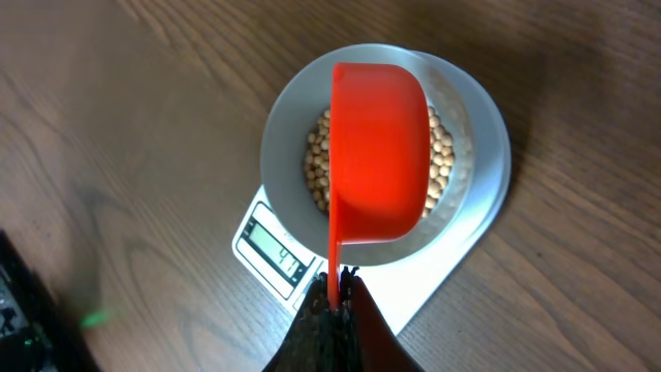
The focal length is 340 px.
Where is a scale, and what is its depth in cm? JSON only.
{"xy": [283, 264], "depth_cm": 27.6}
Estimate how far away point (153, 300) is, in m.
0.363
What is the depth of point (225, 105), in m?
0.322
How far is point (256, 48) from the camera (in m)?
0.308
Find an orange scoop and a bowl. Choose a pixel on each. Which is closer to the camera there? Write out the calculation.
Orange scoop: at (379, 119), depth ≈ 9.4 cm
Bowl: at (302, 103), depth ≈ 20.9 cm
Compare the depths: 9.4 < 20.9
Closer: orange scoop
